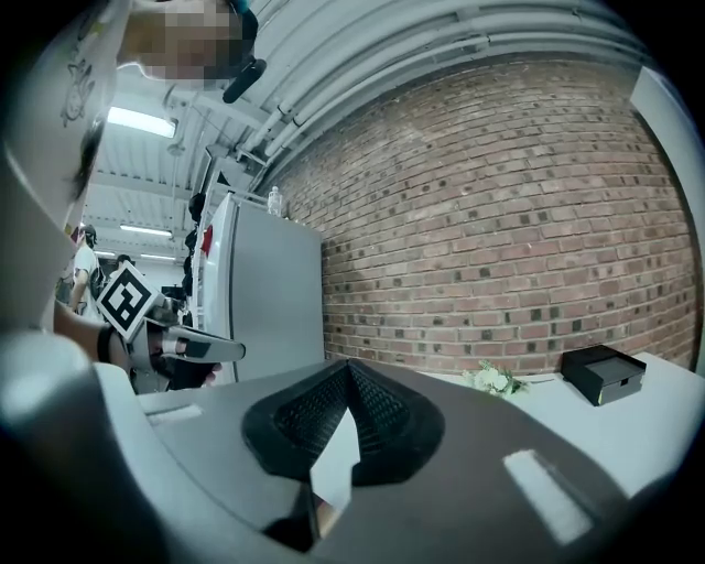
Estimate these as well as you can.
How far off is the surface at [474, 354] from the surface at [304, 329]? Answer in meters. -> around 0.779 m
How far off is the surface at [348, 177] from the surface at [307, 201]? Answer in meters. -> around 0.405 m
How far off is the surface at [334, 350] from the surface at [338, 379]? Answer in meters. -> around 0.944 m
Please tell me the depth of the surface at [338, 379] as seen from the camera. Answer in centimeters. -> around 9.7 cm
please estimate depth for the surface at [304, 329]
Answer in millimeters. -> around 825 mm
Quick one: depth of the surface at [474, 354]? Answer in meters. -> around 0.526 m
